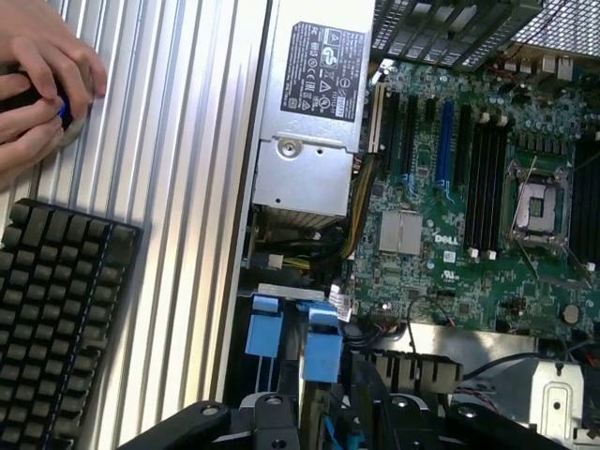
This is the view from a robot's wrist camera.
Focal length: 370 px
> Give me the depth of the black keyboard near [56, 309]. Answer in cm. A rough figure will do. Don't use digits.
Thirty-four centimetres
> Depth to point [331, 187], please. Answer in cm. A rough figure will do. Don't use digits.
Twenty-four centimetres
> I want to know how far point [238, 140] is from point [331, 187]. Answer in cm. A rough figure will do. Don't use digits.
Twenty centimetres
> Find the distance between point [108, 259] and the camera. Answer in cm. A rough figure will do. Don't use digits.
Thirty-six centimetres
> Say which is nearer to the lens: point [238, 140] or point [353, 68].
Point [353, 68]
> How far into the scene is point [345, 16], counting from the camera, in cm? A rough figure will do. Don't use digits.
Twenty-five centimetres
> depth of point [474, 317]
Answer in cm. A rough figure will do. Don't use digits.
Thirty-nine centimetres
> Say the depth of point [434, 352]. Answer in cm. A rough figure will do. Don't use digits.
Forty centimetres
